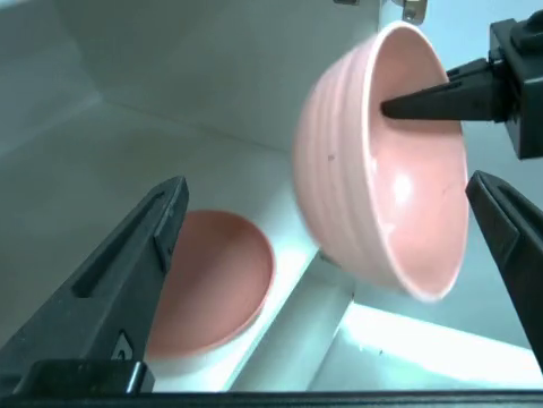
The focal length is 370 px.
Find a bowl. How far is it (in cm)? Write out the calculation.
Position in the image: (218, 281)
Edge pixels: (191, 368), (238, 216)
Size in pixels = sqrt((238 - 191)^2 + (368 - 216)^2) = 159 px
Real size: about 15.6 cm
Depth = focal length * real size / size in pixels = 370 * 15.6 / 159 = 36.3 cm
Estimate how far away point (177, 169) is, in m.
0.499
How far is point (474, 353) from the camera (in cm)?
73.1
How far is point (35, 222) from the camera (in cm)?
42.8
